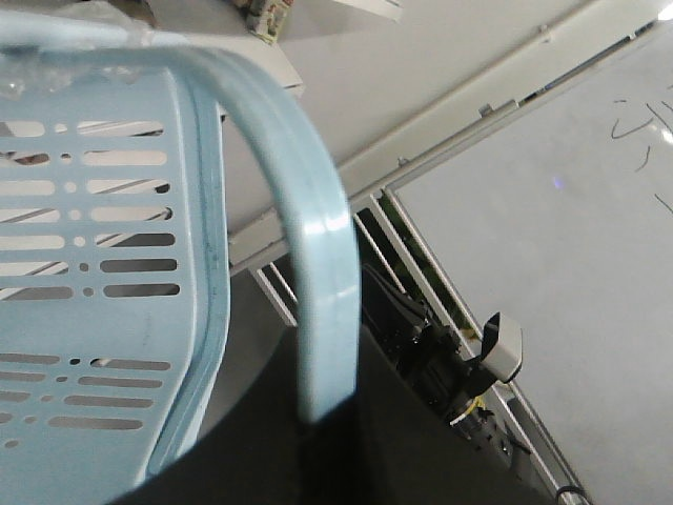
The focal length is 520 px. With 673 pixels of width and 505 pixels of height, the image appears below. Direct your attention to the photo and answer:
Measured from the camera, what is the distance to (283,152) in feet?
0.290

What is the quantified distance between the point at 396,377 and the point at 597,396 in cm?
120.7

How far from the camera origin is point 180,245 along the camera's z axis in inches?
12.22

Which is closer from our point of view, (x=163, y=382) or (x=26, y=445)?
(x=26, y=445)

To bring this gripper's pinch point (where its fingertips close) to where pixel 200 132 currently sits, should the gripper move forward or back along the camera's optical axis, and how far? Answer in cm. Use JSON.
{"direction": "forward", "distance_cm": 17.0}

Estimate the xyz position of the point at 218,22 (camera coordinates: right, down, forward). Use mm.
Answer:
(-228, -435, 1100)

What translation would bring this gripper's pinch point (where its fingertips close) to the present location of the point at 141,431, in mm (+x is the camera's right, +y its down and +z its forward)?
(-96, 74, 149)

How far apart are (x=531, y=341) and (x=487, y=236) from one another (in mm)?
246

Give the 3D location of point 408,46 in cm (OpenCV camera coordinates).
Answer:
(19.1, -42.4, 121.4)

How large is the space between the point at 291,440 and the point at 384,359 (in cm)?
3.1

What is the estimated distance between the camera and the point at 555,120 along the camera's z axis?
37.59 inches

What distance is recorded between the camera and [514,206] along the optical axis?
1.024 m

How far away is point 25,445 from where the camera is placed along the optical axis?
253 mm

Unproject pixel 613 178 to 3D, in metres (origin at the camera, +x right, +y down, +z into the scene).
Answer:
(0.521, -0.092, 0.952)

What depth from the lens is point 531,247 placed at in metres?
1.041

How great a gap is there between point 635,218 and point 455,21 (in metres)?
0.565

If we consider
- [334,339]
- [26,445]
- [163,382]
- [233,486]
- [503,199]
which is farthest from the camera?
[503,199]

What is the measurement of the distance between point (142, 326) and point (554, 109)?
87.1cm

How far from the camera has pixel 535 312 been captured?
3.584 ft

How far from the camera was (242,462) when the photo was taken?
0.071 meters

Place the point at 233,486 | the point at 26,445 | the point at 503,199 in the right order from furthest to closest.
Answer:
1. the point at 503,199
2. the point at 26,445
3. the point at 233,486

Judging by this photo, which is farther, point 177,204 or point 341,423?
point 177,204

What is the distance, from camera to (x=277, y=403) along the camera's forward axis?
0.089m

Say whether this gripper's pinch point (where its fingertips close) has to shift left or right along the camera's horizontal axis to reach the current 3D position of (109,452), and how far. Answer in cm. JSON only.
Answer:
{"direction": "left", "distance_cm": 10.7}

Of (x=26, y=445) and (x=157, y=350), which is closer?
(x=26, y=445)

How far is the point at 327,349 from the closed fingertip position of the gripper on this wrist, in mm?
38
